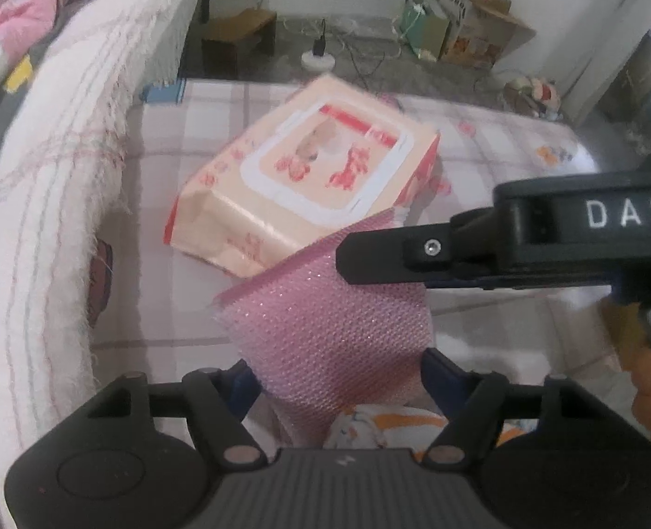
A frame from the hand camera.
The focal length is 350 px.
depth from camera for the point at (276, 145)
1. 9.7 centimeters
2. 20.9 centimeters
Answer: 2
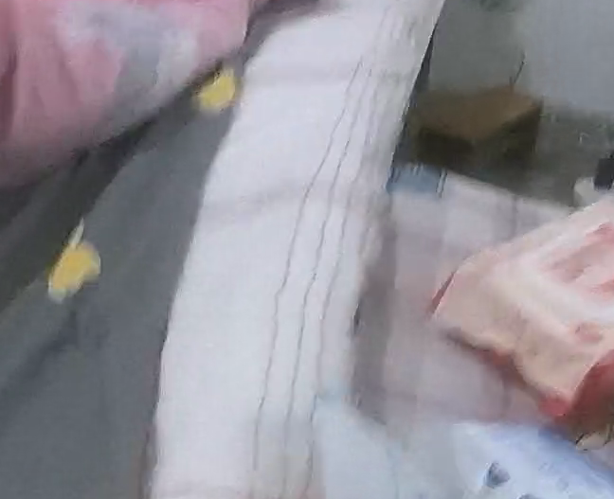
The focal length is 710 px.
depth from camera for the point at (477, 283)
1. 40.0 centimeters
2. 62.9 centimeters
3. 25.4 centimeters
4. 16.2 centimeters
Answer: 1
